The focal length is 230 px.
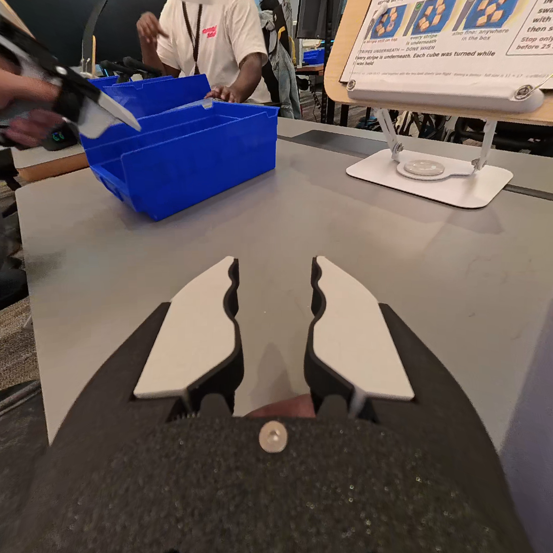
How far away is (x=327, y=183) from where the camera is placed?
41.5cm

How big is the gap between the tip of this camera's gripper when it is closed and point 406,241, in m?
0.214

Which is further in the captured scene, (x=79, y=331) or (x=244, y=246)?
(x=244, y=246)

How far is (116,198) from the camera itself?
437mm

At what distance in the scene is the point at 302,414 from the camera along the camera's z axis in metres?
0.160

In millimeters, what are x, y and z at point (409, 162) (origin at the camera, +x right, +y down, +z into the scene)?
(241, -206, 419)

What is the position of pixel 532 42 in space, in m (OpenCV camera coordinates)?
(0.241, -0.220, 0.218)

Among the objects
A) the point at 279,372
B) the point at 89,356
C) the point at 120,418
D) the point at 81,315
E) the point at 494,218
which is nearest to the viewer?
the point at 120,418

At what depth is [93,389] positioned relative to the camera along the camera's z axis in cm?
6.2

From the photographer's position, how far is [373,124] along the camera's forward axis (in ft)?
9.600

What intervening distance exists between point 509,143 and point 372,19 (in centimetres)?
161.7

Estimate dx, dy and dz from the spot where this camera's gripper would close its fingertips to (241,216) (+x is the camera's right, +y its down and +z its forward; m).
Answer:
(-0.054, -0.083, 0.214)

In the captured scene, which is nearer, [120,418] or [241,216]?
[120,418]

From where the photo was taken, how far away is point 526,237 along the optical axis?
270 millimetres

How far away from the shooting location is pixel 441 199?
336mm

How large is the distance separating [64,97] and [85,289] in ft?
0.730

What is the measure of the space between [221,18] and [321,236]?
1.242m

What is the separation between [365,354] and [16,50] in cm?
42.3

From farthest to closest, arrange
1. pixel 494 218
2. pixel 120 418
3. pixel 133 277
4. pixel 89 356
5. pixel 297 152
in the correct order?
1. pixel 297 152
2. pixel 494 218
3. pixel 133 277
4. pixel 89 356
5. pixel 120 418

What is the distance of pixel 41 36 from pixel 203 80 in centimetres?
323.0

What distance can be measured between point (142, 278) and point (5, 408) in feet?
0.627

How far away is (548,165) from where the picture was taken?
39.2cm

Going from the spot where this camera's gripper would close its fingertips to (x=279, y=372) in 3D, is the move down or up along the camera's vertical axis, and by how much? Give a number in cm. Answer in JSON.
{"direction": "down", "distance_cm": 8.5}

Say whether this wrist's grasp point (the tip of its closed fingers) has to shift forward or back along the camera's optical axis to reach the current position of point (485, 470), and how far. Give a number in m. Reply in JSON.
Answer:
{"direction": "back", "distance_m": 0.096}

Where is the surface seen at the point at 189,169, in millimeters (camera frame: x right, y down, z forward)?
(-133, -164, 355)

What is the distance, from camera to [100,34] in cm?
266.0
